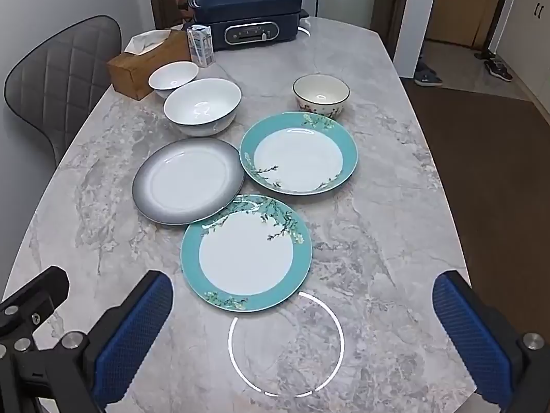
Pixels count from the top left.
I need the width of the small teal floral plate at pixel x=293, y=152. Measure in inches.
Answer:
Around 8.3 in, I'd say.
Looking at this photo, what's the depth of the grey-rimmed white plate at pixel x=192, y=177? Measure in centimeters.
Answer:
Estimated at 53.5 cm.
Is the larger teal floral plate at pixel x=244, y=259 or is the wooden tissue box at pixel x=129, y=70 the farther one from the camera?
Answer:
I'd go with the wooden tissue box.
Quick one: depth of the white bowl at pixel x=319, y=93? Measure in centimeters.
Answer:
The white bowl at pixel x=319, y=93 sits about 63.8 cm away.
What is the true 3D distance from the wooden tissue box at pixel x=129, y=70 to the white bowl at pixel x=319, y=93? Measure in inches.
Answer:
Estimated: 17.5 in.
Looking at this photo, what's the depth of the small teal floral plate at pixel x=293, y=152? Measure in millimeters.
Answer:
Estimated at 592 mm.
